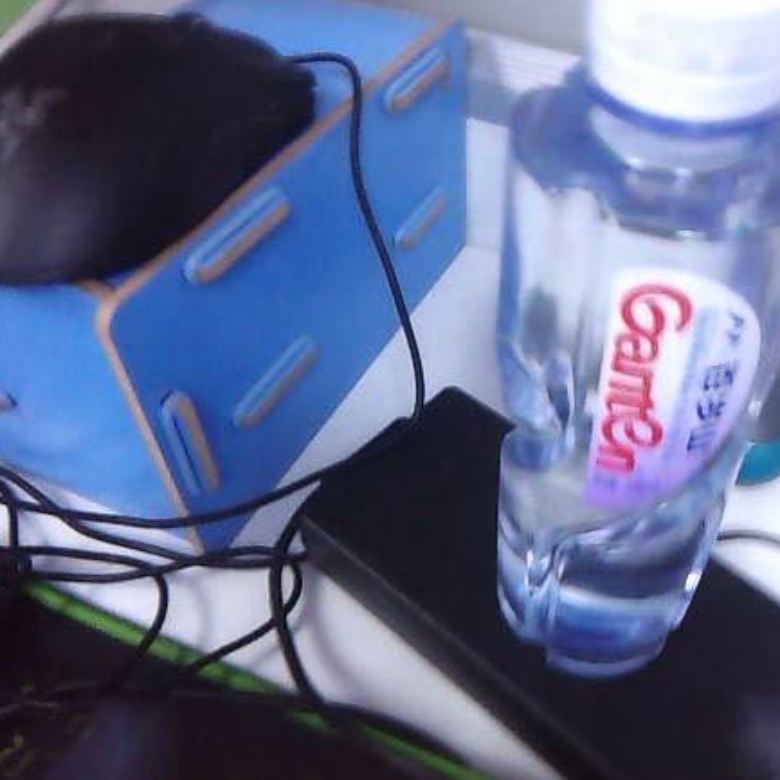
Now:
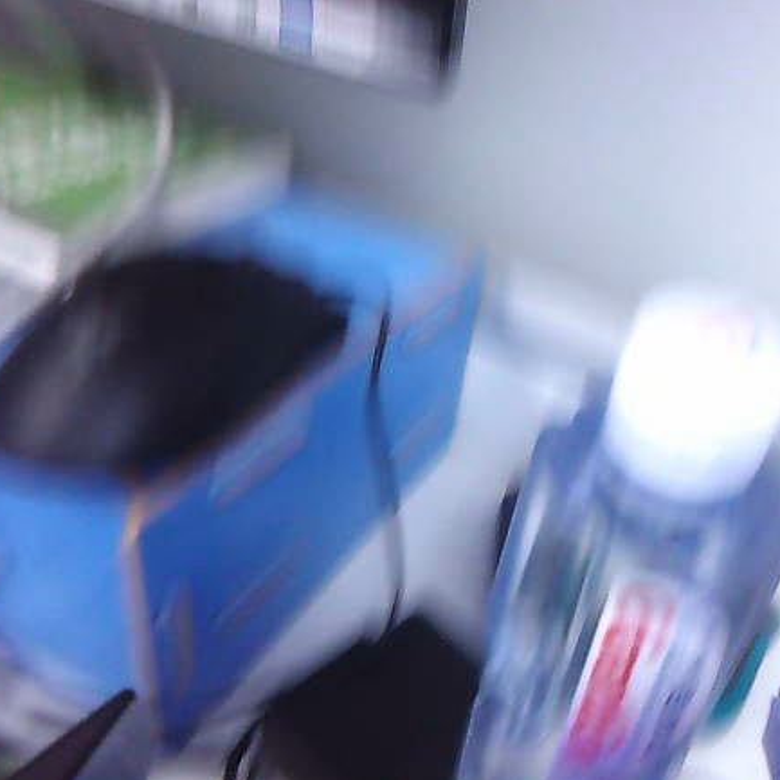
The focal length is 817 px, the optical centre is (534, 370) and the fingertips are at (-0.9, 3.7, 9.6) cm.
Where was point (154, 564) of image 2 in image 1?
[139, 348]
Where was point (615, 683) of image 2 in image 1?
[641, 371]
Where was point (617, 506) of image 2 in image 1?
[619, 160]
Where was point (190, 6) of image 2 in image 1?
out of view
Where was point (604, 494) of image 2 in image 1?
[602, 149]
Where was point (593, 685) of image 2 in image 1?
[616, 379]
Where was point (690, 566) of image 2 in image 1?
[719, 216]
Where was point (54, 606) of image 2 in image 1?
[62, 428]
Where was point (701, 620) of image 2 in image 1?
[735, 278]
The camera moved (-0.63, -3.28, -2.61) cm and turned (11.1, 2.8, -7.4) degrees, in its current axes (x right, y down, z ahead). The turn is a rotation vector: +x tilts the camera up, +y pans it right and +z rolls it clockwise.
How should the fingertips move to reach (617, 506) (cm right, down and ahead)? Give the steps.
Same point in image 1: (619, 160)
Lens distortion: small
Without the rotation = (619, 160) rotated by (-11.1, -2.8, 7.4) degrees = (592, 332)
Shift in y = 332 - 506 = -174 px
Pixels from centre = 332 - 370 = -38 px
Depth = (focal length * move down - pixels from centre * move ahead) / shift = (817 * (-3.28) - (-38) * (-2.61)) / (-174) = (-2679.76 - 99.18) / (-174) = -2778.94 / (-174) = 16.0 cm
Right of the camera = (x - centre x) * depth / focal length = (617 - 534) * 16.0 / 817 = 1.6 cm
Down from the camera = (y - centre y) * depth / focal length = (506 - 370) * 16.0 / 817 = 2.7 cm
From the fingertips = (right, down, depth) - fingertips = (1.6, 2.7, 16.0) - (-0.9, 3.7, 9.6) = (2.5, -1.0, 6.4) cm
Between the fingers? no
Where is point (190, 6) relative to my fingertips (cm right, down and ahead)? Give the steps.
Same point in image 1: out of view, so can't triangulate
Depth by eye ≈ 27.9 cm
Right of the camera = (x - centre x) * depth / focal length = (190 - 534) * 27.9 / 817 = -11.7 cm
Down from the camera = (y - centre y) * depth / focal length = (6 - 370) * 27.9 / 817 = -12.4 cm
From the fingertips = (right, down, depth) - fingertips = (-11.7, -12.4, 27.9) - (-0.9, 3.7, 9.6) = (-10.8, -16.1, 18.3) cm
Between the fingers? no
